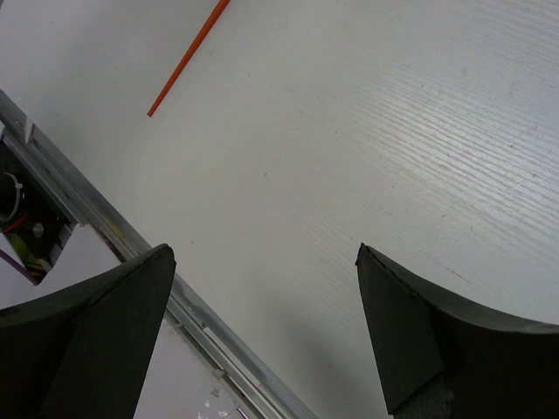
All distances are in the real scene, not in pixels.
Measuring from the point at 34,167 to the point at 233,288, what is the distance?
1.221 ft

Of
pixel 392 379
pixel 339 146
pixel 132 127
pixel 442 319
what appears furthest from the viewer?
pixel 132 127

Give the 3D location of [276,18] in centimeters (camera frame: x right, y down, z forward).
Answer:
(-0.3, -18.1, 31.3)

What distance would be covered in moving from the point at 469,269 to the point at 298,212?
13.4 centimetres

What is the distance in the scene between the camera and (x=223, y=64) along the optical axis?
337mm

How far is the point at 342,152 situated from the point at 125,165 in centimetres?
25.6

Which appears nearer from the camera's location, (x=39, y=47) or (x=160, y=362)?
(x=160, y=362)

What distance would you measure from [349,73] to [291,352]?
23.5cm

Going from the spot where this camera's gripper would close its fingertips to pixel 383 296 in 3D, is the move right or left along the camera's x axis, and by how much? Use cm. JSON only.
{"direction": "right", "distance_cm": 4.1}

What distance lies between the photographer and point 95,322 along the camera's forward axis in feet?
0.28

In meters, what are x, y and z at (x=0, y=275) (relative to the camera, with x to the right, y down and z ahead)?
(-0.404, 0.088, 0.489)

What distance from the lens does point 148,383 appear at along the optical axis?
34.7 centimetres

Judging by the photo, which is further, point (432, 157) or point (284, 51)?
point (284, 51)

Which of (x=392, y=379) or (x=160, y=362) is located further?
(x=160, y=362)

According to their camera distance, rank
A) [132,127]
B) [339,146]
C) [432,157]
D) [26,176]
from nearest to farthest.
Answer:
[432,157] < [339,146] < [132,127] < [26,176]

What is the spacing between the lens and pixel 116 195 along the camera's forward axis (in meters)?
0.39

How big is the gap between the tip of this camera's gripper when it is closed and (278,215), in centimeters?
15.0

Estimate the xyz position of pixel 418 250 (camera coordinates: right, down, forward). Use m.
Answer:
(0.100, 0.025, 0.246)

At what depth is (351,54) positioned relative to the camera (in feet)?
0.91

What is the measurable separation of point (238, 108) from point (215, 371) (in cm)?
24.7

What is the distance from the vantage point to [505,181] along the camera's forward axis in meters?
0.23

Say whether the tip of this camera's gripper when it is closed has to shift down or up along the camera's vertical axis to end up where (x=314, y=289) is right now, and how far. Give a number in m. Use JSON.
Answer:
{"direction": "down", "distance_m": 0.044}

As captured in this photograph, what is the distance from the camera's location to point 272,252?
0.981ft

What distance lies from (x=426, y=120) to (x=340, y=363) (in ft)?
0.64

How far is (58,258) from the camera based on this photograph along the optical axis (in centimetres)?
42.9

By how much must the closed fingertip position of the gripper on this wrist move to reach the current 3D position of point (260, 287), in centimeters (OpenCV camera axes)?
(-1.1, 4.8, 15.2)

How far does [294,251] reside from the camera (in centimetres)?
28.9
